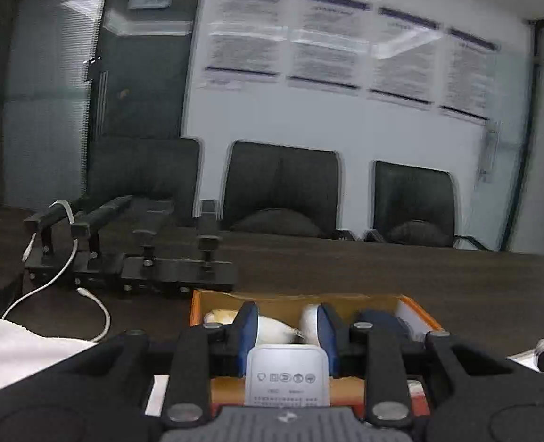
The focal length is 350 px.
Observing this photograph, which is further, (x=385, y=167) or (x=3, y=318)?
(x=385, y=167)

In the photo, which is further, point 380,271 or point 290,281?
point 380,271

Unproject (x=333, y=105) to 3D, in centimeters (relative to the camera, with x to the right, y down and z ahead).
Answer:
(49.4, -94.7, 275.3)

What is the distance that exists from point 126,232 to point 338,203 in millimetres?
883

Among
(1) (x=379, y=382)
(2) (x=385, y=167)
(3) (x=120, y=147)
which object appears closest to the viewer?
(1) (x=379, y=382)

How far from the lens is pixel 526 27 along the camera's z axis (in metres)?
2.481

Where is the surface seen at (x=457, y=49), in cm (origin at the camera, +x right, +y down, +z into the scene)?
(165.8, -155.9, 259.5)

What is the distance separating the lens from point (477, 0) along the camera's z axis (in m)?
2.434

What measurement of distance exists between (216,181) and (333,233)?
1678mm

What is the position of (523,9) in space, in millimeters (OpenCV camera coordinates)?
(2443, -2099, 2324)

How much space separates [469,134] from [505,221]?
103.3 centimetres

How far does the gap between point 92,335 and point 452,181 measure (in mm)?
1727

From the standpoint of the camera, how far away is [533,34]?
2.500m

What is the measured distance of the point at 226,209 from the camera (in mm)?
1395

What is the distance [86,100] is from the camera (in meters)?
2.681

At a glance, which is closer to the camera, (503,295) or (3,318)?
(3,318)

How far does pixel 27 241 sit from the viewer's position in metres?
0.699

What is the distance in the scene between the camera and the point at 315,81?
2.696 m

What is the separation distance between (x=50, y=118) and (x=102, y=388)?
3465 millimetres

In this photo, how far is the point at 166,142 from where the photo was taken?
4.640 feet

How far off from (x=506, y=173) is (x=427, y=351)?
12.000 ft

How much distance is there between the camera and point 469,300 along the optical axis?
67.2 centimetres

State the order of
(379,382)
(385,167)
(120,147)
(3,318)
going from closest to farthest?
(379,382), (3,318), (120,147), (385,167)
